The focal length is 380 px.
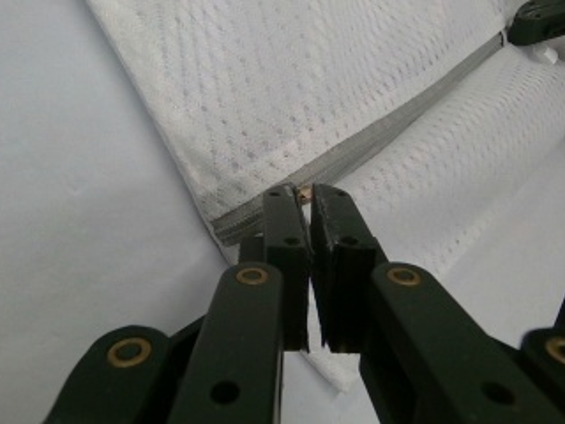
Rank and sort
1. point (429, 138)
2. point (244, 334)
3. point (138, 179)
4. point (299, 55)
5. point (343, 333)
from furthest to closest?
point (429, 138) → point (299, 55) → point (138, 179) → point (343, 333) → point (244, 334)

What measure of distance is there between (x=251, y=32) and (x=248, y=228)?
0.245 feet

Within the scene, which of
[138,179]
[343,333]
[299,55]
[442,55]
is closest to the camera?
[343,333]

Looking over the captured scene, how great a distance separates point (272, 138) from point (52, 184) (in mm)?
71

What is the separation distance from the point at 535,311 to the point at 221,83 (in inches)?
9.12

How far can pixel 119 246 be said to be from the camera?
10.8cm

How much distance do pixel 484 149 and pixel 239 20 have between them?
0.446 feet

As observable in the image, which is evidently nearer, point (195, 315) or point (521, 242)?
point (195, 315)

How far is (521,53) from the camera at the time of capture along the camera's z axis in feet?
0.86

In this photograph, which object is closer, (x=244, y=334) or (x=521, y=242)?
(x=244, y=334)

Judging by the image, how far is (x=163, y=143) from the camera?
0.394 feet

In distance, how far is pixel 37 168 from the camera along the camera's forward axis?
99 millimetres

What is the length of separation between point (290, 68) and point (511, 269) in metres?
0.18

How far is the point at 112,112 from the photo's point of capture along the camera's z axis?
0.371ft

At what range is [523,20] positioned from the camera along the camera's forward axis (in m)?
0.26

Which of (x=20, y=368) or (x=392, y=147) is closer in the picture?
(x=20, y=368)

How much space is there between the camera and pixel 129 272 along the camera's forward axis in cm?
10.8

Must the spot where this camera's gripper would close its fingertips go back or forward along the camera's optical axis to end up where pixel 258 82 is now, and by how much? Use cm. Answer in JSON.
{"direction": "forward", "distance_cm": 2.5}

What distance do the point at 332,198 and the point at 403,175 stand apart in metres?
0.08

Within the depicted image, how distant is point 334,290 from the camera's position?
0.08 m

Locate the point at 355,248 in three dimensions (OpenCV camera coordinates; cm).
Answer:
(1.5, 0.7, 7.8)

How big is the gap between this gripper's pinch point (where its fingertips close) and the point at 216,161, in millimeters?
35

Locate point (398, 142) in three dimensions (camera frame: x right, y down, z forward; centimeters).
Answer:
(5.3, -3.2, 18.0)

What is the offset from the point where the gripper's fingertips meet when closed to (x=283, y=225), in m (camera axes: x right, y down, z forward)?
(-0.005, 0.001, -0.024)

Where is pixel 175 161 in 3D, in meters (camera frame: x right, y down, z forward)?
(-0.034, -0.016, 0.121)

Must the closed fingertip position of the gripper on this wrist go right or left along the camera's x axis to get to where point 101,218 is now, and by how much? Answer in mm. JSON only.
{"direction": "left", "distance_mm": 56}

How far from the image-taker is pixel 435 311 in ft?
0.21
